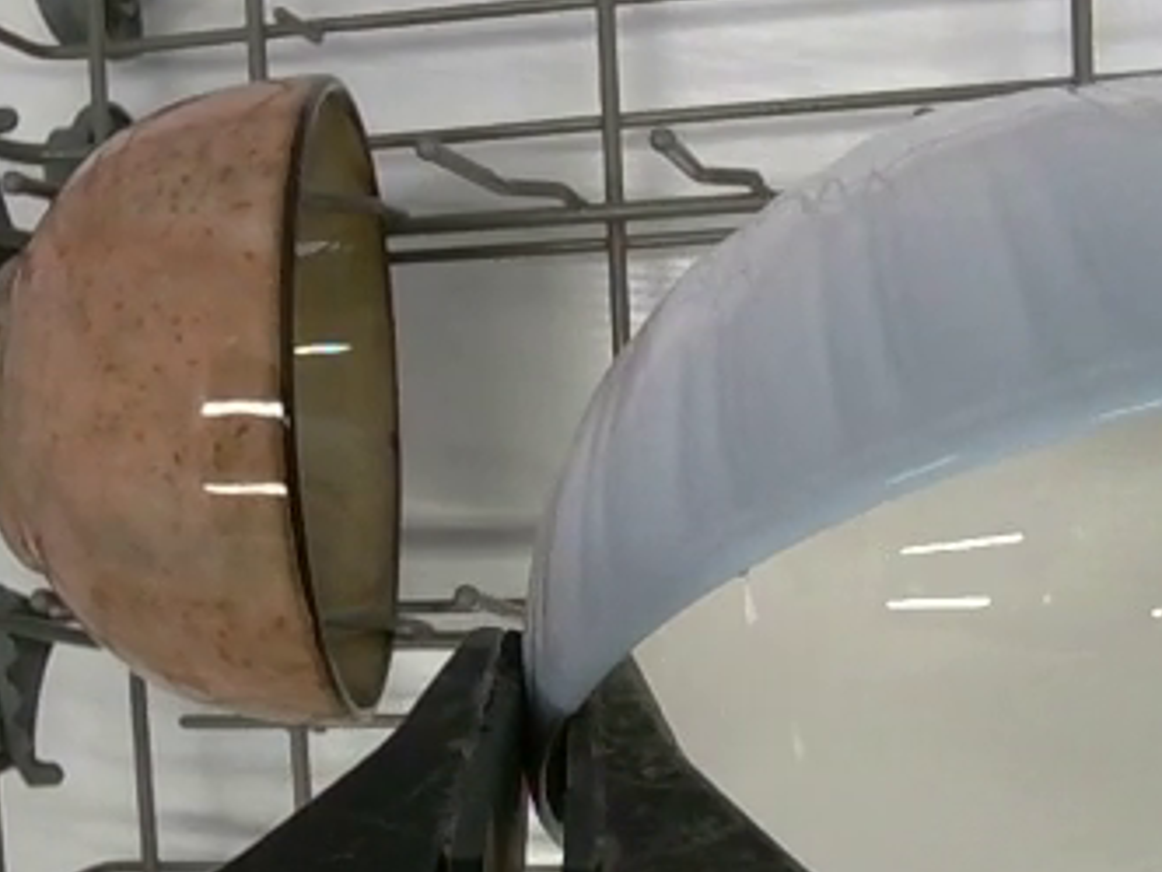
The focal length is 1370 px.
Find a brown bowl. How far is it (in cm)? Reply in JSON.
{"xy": [190, 457], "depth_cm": 21.7}
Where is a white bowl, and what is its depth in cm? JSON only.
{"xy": [1146, 478], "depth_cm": 17.6}
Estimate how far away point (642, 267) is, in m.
0.330
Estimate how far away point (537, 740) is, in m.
0.122
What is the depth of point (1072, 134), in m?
0.110
